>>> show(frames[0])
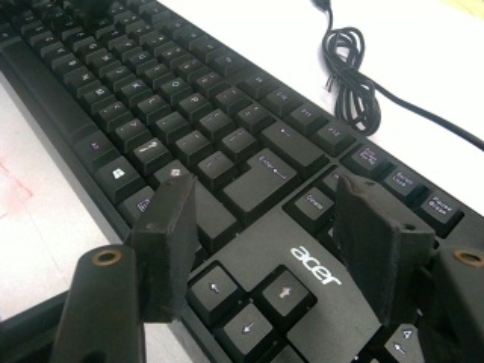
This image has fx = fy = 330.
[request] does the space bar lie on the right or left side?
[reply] left
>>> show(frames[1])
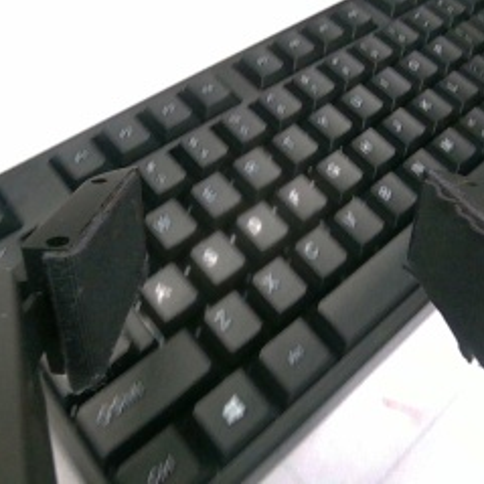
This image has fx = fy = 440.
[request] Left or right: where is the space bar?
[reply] right
